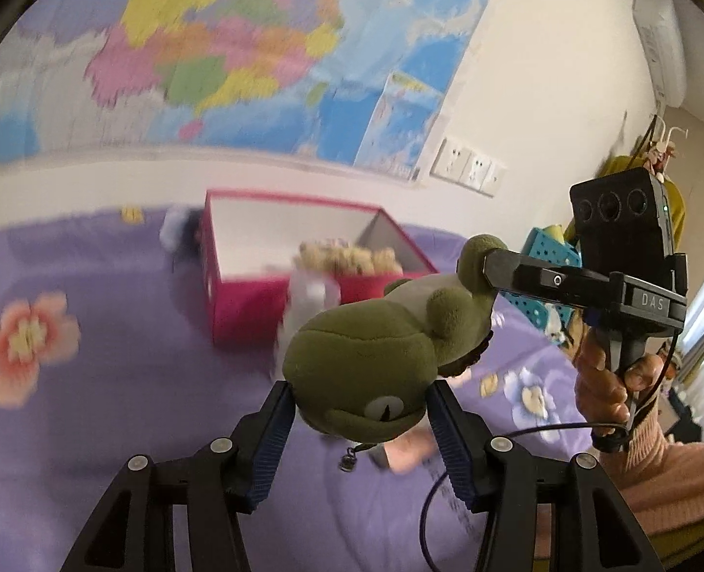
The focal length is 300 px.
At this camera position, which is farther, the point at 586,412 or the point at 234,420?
the point at 234,420

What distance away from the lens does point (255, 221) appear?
39.9cm

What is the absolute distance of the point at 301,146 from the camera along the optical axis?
0.422 meters

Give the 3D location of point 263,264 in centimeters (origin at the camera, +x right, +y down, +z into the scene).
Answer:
(-12.7, -3.2, 42.2)

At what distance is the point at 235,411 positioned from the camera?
247mm

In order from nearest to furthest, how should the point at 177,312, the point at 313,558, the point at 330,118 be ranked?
the point at 313,558 → the point at 177,312 → the point at 330,118

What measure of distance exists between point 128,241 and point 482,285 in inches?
16.80

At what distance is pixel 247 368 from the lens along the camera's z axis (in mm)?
292

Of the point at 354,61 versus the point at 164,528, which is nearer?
the point at 164,528

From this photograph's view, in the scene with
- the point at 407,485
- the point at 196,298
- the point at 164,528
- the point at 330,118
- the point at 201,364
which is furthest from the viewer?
the point at 330,118

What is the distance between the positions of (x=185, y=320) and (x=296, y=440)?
0.618ft

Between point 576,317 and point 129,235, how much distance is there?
4.855 feet

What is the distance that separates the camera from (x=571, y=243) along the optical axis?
3.485 feet

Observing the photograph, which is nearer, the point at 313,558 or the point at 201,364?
the point at 313,558

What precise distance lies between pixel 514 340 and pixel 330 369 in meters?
0.507

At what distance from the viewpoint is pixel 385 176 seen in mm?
530

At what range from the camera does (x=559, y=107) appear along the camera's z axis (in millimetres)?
577

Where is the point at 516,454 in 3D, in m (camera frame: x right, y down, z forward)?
(0.046, 0.047, 0.066)

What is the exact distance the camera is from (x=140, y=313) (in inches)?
11.55

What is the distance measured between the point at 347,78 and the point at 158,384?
0.461 meters

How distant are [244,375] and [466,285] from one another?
9.56 inches

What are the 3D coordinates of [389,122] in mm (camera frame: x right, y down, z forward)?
(60, -279, 455)

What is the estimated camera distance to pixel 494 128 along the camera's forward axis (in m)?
0.553
